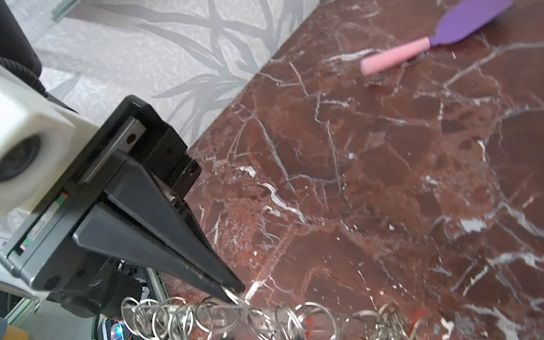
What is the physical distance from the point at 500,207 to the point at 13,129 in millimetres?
390

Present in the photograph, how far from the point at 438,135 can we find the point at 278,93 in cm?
33.1

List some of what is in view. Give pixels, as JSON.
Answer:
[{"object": "keyring", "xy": [184, 321]}]

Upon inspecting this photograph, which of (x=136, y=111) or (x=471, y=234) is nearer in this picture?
(x=136, y=111)

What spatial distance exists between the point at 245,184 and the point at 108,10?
433mm

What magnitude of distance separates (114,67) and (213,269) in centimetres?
63.6

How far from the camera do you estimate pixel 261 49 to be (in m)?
0.808

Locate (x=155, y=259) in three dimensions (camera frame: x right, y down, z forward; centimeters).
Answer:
(-5.5, 4.0, 13.7)

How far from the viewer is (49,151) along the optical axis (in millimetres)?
96

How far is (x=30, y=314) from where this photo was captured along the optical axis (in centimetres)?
65.0

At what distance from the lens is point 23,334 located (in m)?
0.583

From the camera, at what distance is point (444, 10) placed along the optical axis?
522 mm

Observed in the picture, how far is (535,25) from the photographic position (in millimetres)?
418

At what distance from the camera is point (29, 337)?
0.601 meters

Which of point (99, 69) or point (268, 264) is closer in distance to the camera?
point (268, 264)

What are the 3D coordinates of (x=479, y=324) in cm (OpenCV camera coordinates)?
(18.5, 13.0, 27.2)

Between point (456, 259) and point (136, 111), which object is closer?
point (136, 111)

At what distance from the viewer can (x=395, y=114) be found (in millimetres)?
452
